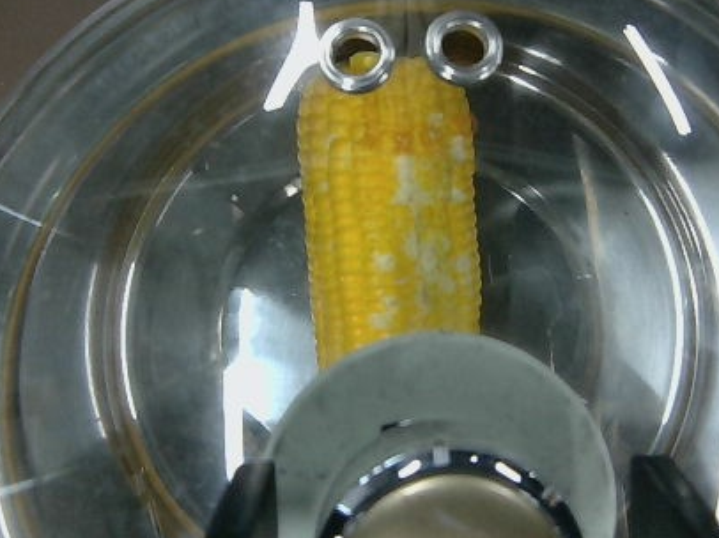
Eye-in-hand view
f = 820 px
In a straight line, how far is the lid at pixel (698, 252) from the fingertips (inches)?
Approximately 4.9in
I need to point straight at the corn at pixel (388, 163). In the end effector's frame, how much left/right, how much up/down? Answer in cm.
1.2cm left / 6.0cm up
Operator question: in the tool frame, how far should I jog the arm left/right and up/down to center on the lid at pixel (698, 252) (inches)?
3.1in right / 1.3in up
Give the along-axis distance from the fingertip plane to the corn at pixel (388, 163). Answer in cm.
Approximately 7.1cm
